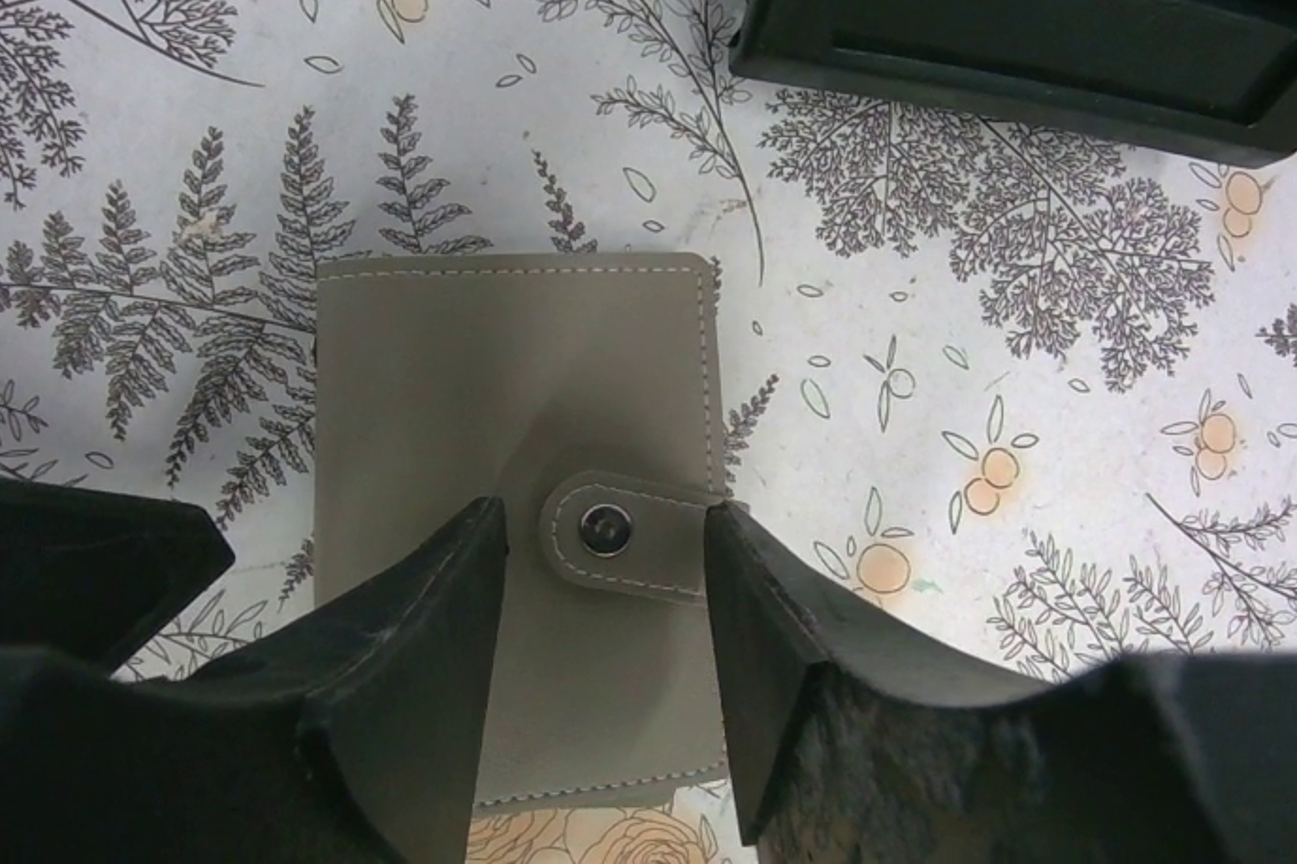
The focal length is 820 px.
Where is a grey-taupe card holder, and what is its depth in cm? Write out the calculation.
Location: (520, 366)
Opposite edges: (519, 256), (519, 806)
Apparent size = 806 - 256 = 550 px
Actual size ≈ 9.8 cm
Distance from the camera = focal length * actual size / apparent size = 820 * 9.8 / 550 = 14.6 cm
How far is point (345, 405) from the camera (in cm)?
14.3
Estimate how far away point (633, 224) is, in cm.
17.1
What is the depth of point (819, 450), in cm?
17.9
